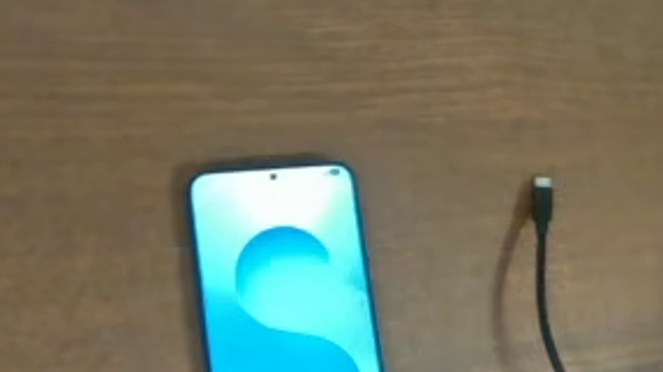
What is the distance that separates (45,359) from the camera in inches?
12.20

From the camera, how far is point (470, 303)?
0.360 meters

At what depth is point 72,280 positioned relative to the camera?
1.050 ft

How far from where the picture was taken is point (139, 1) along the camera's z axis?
358mm

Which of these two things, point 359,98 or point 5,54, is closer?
point 5,54

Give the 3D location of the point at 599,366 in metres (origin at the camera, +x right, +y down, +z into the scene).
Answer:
(0.138, 0.093, 0.368)

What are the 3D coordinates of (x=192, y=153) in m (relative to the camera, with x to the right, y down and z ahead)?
(-0.061, -0.014, 0.346)

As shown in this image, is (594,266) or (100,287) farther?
(594,266)

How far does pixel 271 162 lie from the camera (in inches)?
13.92

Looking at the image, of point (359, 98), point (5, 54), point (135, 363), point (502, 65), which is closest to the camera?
point (135, 363)

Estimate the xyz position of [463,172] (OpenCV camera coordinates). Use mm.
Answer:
(67, -7, 377)

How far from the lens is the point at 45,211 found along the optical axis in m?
0.325

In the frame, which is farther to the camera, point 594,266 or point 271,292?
point 594,266

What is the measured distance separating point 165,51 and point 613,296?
254 mm

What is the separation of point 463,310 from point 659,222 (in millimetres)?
132

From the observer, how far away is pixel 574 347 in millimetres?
367

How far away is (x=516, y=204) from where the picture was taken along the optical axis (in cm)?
38.0

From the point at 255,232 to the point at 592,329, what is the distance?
0.180 meters

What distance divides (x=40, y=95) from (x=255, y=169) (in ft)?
0.311

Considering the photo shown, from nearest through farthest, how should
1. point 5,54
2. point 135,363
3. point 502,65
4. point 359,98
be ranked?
point 135,363 < point 5,54 < point 359,98 < point 502,65

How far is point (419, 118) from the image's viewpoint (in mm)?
378

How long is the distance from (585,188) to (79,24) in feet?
0.856

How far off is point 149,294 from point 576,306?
0.209 meters
